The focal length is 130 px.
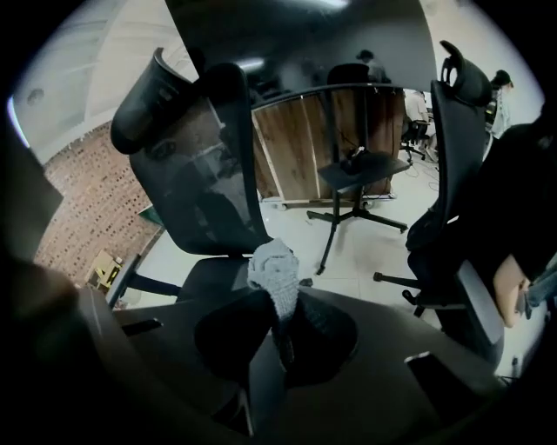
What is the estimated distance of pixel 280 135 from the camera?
2.756ft

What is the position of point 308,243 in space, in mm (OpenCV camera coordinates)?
(244, 188, 1056)

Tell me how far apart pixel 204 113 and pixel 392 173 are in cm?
75.4

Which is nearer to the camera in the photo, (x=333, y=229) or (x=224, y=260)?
(x=224, y=260)

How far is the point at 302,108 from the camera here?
661mm

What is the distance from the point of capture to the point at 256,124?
82.8 centimetres

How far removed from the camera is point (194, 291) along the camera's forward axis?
451mm

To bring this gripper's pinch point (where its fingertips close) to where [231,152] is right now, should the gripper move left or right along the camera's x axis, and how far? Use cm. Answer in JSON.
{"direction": "left", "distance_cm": 8.9}

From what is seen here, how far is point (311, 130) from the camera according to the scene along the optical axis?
752mm

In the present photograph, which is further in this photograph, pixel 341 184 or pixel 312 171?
pixel 312 171

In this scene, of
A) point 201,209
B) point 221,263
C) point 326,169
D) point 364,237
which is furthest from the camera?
point 364,237

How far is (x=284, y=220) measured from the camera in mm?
1328

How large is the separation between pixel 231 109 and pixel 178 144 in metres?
0.163

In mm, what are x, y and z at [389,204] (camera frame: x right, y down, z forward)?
(1067, -157, 1046)

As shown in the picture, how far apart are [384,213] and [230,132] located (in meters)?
1.320

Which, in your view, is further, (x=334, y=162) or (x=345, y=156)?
(x=334, y=162)

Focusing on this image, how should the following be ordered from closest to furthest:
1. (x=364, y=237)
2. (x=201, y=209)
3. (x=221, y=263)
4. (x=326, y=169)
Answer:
(x=201, y=209)
(x=221, y=263)
(x=326, y=169)
(x=364, y=237)

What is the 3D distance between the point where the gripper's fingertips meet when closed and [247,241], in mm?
306

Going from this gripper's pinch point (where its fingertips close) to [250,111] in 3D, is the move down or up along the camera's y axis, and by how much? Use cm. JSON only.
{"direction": "up", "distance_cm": 25.1}

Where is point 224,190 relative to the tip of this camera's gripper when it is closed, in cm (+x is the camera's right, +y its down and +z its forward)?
(-12.4, -12.7, 19.6)

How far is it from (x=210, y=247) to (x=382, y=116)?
1.148m

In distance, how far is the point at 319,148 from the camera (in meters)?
0.821

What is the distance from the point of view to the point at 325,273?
84.8 centimetres

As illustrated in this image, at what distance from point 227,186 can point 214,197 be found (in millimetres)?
57

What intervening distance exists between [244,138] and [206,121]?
9.6 cm

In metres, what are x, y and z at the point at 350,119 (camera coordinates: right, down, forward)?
(0.428, -0.608, 0.614)

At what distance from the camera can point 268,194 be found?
4.378 feet
